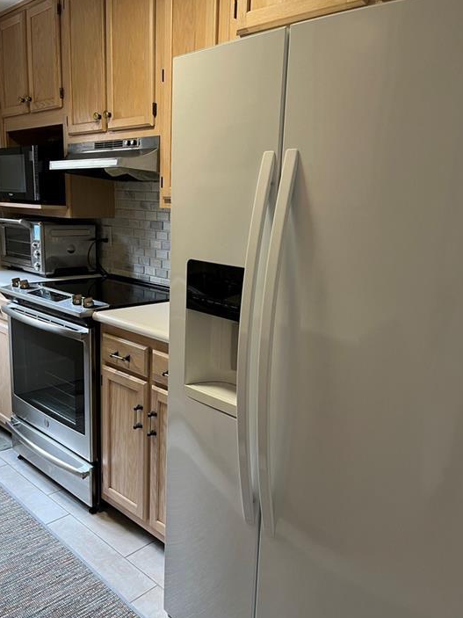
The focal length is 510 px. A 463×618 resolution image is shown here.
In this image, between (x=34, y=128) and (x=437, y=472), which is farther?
(x=34, y=128)

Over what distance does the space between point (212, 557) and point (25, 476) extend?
1.53 meters

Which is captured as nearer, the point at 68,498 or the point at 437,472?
the point at 437,472

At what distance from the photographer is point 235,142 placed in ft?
4.00

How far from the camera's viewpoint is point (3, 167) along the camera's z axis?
3.06 meters

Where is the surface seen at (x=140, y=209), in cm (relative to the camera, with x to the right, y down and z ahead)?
(-52, -56, 284)

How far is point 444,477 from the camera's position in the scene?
38.5 inches

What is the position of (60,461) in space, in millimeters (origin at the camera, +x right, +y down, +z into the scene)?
(-800, 714, 2362)

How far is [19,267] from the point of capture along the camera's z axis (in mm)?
3220

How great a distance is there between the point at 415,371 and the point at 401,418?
0.34ft

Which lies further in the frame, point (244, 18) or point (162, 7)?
point (162, 7)

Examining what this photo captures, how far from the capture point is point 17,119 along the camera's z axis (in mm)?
3111

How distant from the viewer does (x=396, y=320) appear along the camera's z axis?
3.29 ft

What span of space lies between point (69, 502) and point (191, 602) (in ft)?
3.43

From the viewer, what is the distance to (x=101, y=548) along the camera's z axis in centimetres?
208

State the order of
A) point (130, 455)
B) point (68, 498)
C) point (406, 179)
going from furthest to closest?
1. point (68, 498)
2. point (130, 455)
3. point (406, 179)

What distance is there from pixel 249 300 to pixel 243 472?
1.44ft

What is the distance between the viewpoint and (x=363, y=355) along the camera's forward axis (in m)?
1.05

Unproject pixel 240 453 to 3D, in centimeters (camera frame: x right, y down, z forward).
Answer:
(2, 36, 126)

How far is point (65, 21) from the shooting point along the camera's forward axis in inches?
102

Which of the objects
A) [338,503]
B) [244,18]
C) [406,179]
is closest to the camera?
[406,179]

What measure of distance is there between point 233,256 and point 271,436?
0.45 metres

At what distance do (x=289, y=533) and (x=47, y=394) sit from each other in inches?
64.1
